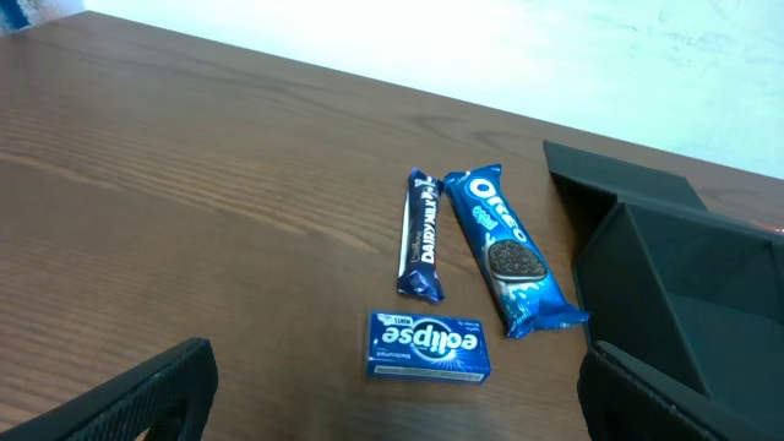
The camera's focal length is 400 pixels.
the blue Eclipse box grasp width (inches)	1.5
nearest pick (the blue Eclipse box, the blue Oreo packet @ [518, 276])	blue Eclipse box
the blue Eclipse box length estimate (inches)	3.0
